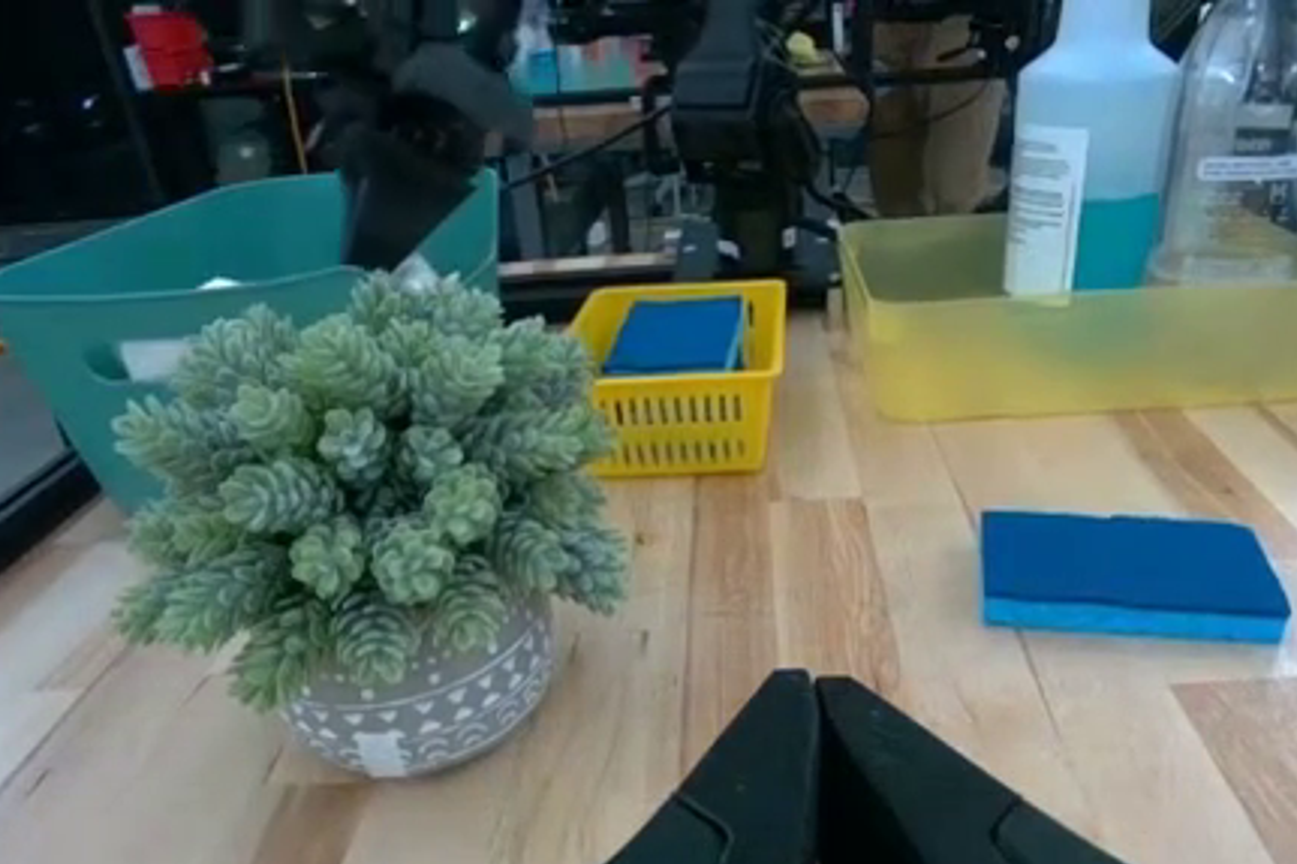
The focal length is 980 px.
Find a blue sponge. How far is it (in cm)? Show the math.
Position in the image: (1129, 573)
Edges: (982, 567), (1280, 584)
Apparent size = sqrt((1280 - 982)^2 + (584 - 567)^2) = 298 px
True size ≈ 10.5 cm
Depth = focal length * true size / apparent size = 980 * 10.5 / 298 = 34.5 cm
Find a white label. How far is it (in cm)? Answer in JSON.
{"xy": [1048, 149], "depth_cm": 54.1}
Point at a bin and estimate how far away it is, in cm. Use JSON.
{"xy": [188, 239], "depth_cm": 58.1}
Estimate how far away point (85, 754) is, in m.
0.335
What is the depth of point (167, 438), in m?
0.249
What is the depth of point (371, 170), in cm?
44.5
